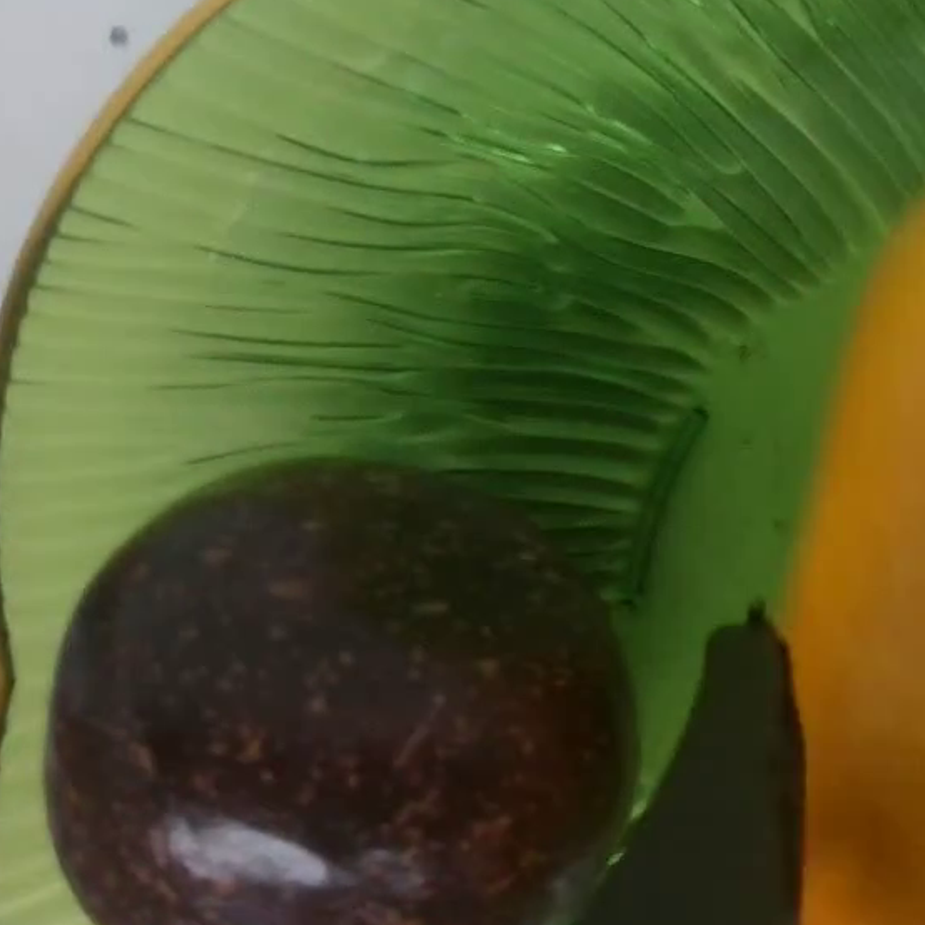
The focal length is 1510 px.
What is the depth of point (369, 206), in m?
0.191
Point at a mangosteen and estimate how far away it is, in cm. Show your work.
Location: (339, 715)
Endpoints: (50, 702), (628, 702)
Size in pixels = 628 - 50 = 578 px
Actual size: about 6.2 cm
Distance from the camera = focal length * actual size / size in pixels = 1510 * 6.2 / 578 = 16.2 cm
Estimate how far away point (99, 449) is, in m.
0.186
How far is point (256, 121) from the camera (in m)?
0.185
